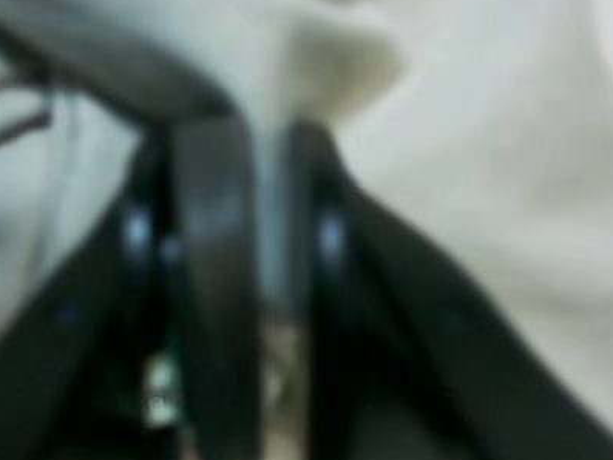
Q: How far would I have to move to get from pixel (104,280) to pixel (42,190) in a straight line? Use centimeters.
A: 4.7 cm
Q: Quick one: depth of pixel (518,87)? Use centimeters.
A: 13.7 cm
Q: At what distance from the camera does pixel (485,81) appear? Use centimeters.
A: 13.6 cm
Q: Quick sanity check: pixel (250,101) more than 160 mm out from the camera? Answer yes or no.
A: No
